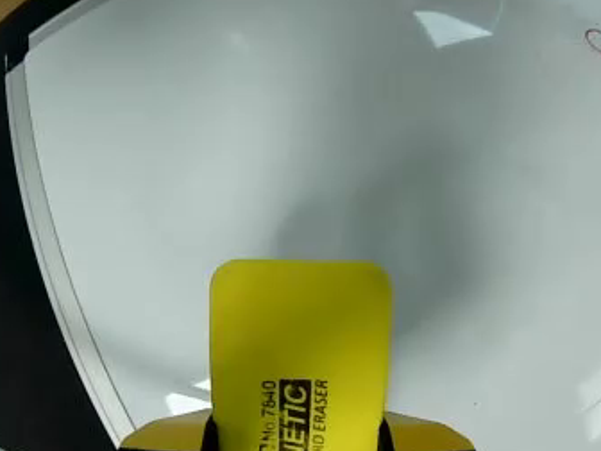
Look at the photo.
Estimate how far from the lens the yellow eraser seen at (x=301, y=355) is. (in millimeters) 88 mm, roughly.
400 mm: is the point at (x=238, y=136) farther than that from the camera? Nope
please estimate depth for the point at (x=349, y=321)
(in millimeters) Looks like 90 mm.
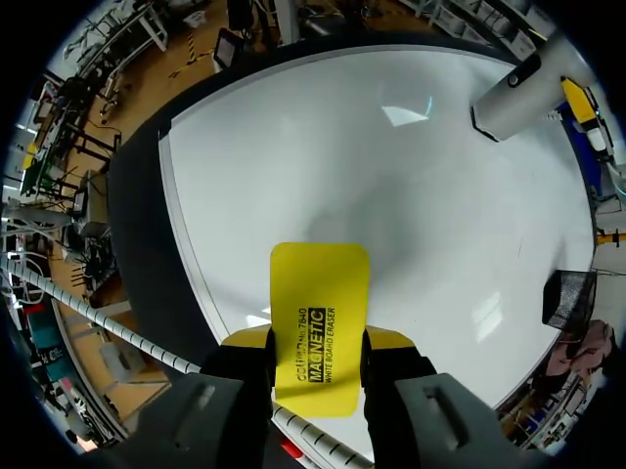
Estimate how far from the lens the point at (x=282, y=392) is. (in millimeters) 86 mm, roughly.
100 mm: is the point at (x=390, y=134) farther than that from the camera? Yep
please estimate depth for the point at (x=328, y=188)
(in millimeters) Looks like 167 mm.
